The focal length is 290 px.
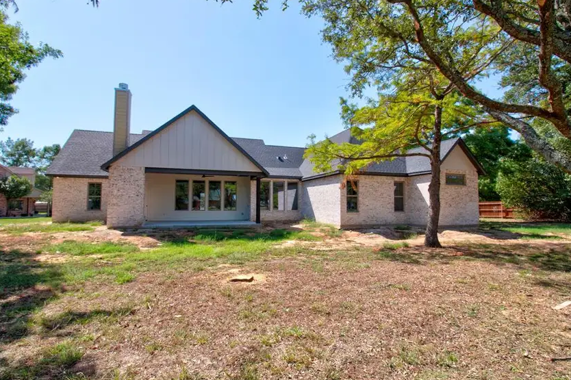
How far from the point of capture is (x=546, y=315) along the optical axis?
4.23m

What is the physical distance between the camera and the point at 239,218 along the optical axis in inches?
695

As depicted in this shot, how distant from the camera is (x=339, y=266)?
23.0 ft

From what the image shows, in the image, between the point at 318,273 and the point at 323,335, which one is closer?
the point at 323,335

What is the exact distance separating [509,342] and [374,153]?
25.7ft

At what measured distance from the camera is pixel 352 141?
18496 mm

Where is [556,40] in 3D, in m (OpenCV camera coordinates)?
(3.73, -2.06, 4.11)

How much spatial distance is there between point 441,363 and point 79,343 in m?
3.78

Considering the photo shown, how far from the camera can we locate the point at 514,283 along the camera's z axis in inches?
231

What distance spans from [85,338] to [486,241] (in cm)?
1367

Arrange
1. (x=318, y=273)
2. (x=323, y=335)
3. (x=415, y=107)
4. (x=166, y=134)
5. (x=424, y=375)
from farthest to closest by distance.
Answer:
(x=166, y=134)
(x=415, y=107)
(x=318, y=273)
(x=323, y=335)
(x=424, y=375)

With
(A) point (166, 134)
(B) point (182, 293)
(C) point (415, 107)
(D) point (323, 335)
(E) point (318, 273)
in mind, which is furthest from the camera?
(A) point (166, 134)

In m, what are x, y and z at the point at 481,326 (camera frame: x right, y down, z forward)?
(2.47, 1.72, 3.80)

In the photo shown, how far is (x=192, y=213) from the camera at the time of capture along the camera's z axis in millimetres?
16715

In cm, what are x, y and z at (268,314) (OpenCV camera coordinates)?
(-24, 169, 402)

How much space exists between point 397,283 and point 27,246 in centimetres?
1088

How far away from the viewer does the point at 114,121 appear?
1442 cm

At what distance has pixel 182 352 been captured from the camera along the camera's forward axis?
9.89ft

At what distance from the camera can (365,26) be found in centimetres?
723

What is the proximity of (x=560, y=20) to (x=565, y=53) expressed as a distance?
1.01 metres

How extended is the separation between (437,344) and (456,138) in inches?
634

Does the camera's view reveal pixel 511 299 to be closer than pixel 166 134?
Yes

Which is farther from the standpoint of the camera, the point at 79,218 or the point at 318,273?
the point at 79,218
